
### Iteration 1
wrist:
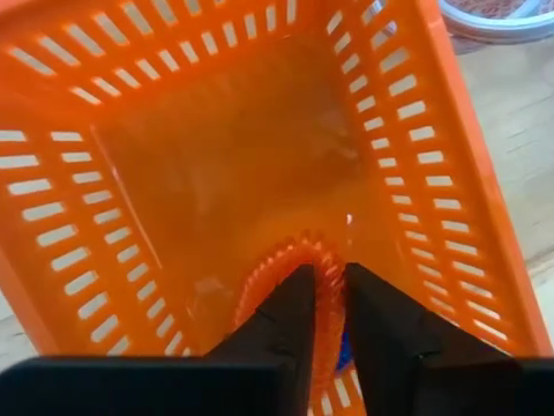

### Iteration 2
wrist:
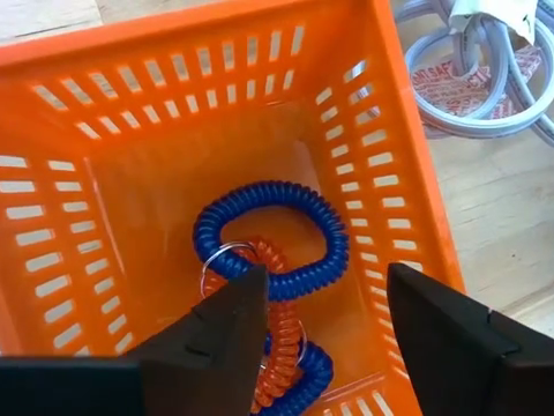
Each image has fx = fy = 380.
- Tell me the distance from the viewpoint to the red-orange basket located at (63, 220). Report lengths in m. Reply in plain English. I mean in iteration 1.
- Estimated at 0.105 m.
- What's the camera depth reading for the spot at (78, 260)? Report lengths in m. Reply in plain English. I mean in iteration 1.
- I'd say 0.104 m.
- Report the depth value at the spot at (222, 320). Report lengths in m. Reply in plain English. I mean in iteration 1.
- It's about 0.144 m away.
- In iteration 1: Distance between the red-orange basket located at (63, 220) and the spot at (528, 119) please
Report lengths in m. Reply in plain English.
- Best guess: 0.165 m.
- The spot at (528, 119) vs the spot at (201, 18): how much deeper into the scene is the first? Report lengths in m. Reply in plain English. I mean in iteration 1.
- Looks like 0.038 m.
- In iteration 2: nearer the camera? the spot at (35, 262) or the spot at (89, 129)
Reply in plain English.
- The spot at (35, 262) is the nearer one.
